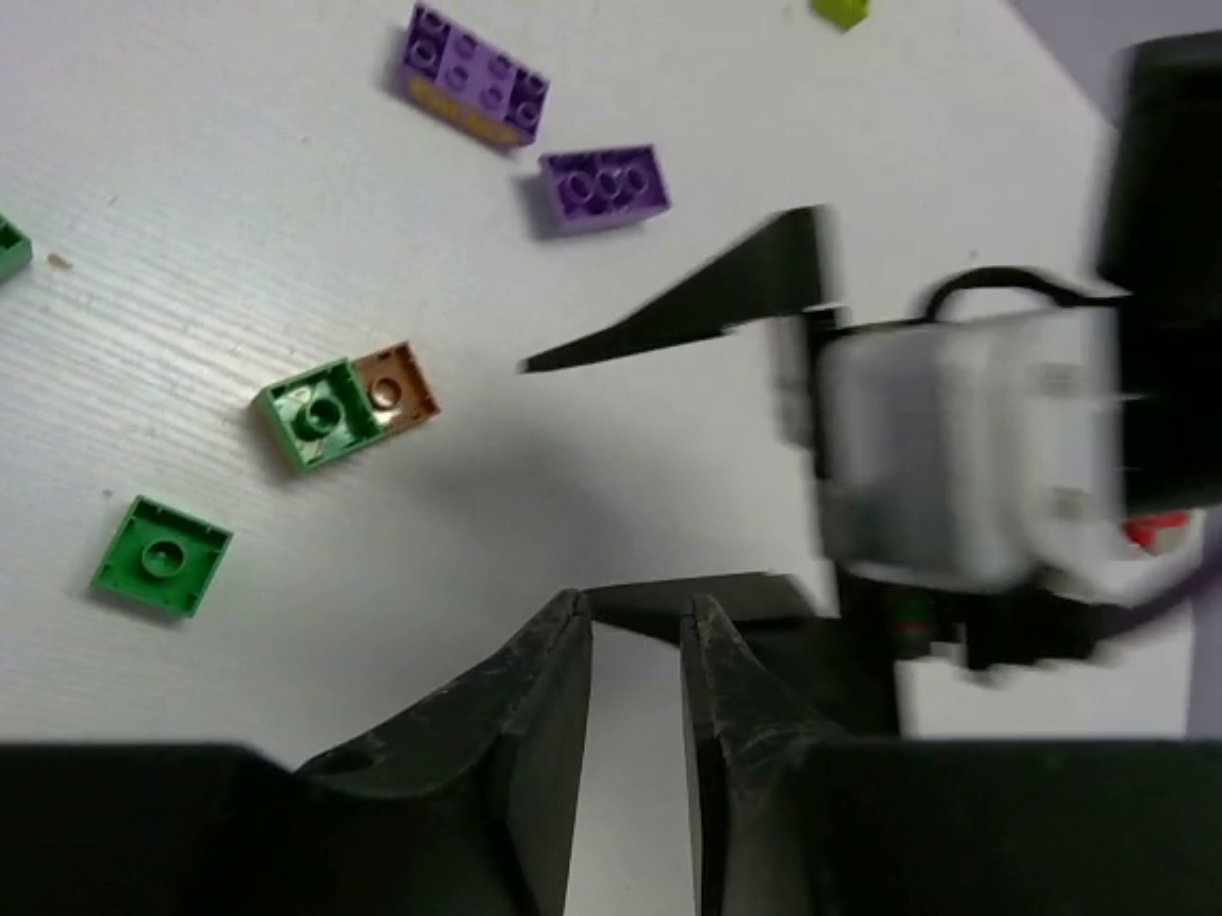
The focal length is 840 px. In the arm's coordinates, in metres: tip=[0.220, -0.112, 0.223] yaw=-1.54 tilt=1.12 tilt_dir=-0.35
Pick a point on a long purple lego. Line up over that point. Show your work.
Long purple lego: at (455, 75)
Spot straight below the gripper: (311, 609)
Gap right in the picture ~ 0.040 m
Gap up in the picture ~ 0.223 m
Picture right, in the arm's axes = (cos(yaw), sin(yaw)) = (cos(-1.54), sin(-1.54)) = (0.031, -1.000)
Picture up, in the arm's axes = (-sin(yaw), cos(yaw)) = (1.000, 0.031)
Move = gap right * picture right + gap up * picture up = 0.040 * (0.031, -1.000) + 0.223 * (1.000, 0.031) = (0.224, -0.033) m
Goal = tip + move = (0.220, -0.112) + (0.224, -0.033) = (0.444, -0.145) m
Distance to move = sqrt(0.224**2 + (-0.033)**2) = 0.226 m
Lined up to begin with (within 0.02 m)? 0.226 >= 0.02, so no
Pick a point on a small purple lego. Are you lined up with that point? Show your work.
Small purple lego: at (602, 190)
Spot straight below the gripper: (311, 609)
Gap right in the picture ~ 0.110 m
Gap up in the picture ~ 0.192 m
Picture right, in the arm's axes = (cos(yaw), sin(yaw)) = (cos(-1.54), sin(-1.54)) = (0.031, -1.000)
Picture up, in the arm's axes = (-sin(yaw), cos(yaw)) = (1.000, 0.031)
Move = gap right * picture right + gap up * picture up = 0.110 * (0.031, -1.000) + 0.192 * (1.000, 0.031) = (0.195, -0.104) m
Goal = tip + move = (0.220, -0.112) + (0.195, -0.104) = (0.415, -0.216) m
Distance to move = sqrt(0.195**2 + (-0.104)**2) = 0.221 m
Lined up (within 0.02 m)? 0.221 >= 0.02, so no
